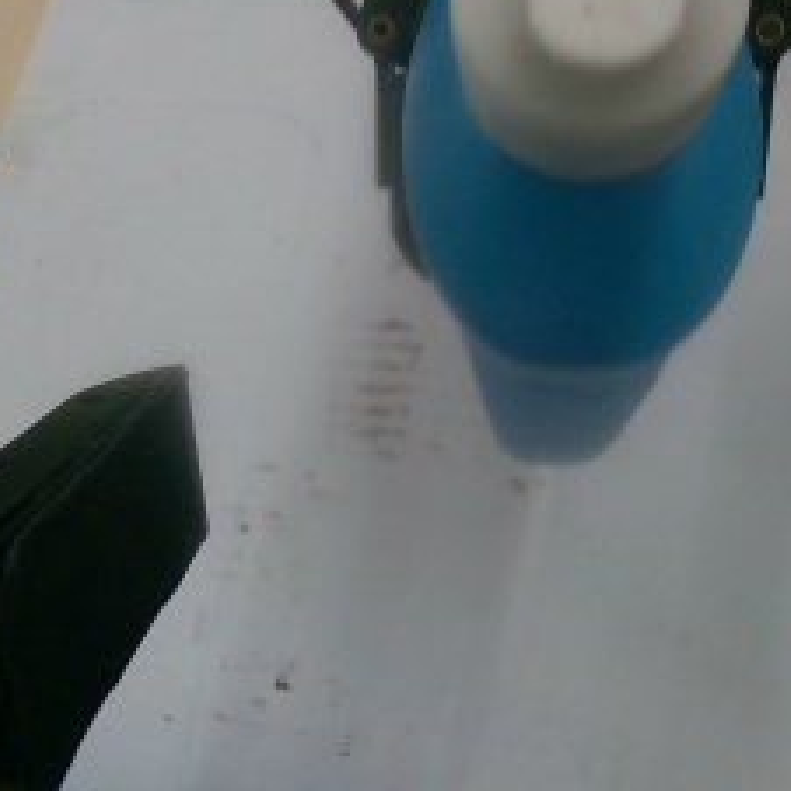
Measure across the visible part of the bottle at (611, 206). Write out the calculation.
Real span ≈ 4.9 cm
Edges: (407, 206), (754, 206)
Span in the image = 754 - 407 = 347 px
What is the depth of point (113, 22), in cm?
46.5
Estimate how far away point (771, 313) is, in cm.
37.0
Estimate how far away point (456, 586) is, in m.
0.355
